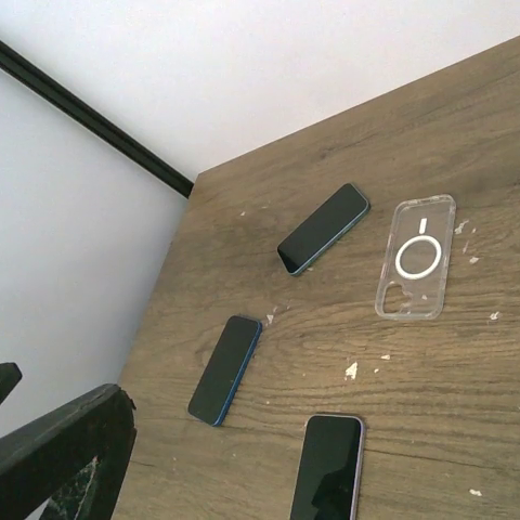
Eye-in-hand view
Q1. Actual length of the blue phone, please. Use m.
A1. 0.148

